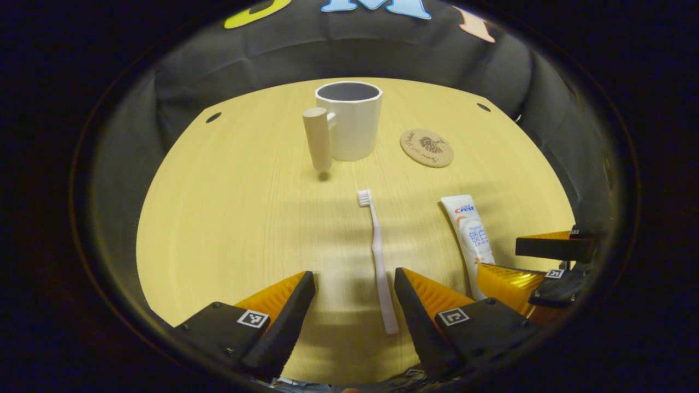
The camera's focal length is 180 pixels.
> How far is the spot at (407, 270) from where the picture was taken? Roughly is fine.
~14 cm
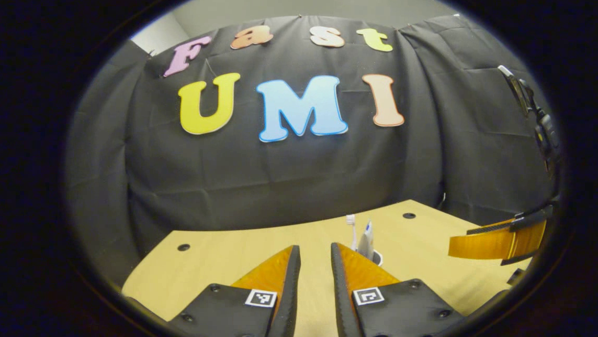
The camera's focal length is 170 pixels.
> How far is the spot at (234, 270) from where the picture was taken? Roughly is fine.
~40 cm
